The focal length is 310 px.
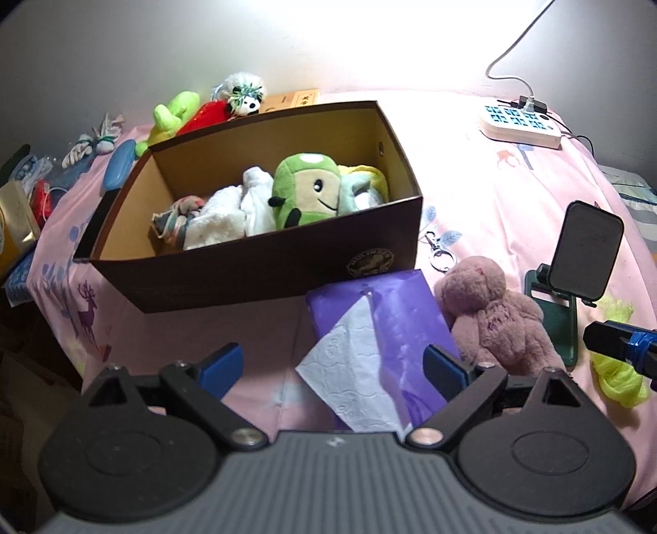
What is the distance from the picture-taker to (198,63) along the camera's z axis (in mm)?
526

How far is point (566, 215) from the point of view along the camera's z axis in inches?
8.14

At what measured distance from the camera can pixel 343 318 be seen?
0.22 metres

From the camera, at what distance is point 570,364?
0.23 metres

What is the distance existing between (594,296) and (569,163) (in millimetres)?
351

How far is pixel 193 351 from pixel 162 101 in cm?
67.5

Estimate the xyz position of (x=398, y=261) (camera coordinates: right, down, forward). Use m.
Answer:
(0.055, -0.011, 0.280)

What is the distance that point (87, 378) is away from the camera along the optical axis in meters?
0.36

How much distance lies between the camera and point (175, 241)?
0.35 m

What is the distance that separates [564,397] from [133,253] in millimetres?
396

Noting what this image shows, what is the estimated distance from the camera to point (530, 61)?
0.47 metres

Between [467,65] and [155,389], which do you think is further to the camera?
[467,65]

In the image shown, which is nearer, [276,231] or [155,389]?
[155,389]

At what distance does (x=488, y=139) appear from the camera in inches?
18.00

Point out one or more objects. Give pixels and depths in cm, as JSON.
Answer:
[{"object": "green plush", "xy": [308, 189], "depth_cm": 28.9}, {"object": "white tissue", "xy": [353, 369], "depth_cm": 19.7}, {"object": "box", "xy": [246, 271], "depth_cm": 25.6}, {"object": "purple tissue pack", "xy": [381, 329], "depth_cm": 20.9}]

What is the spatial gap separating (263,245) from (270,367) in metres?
0.12

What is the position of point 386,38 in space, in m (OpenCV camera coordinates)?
(0.097, -0.486, 0.491)
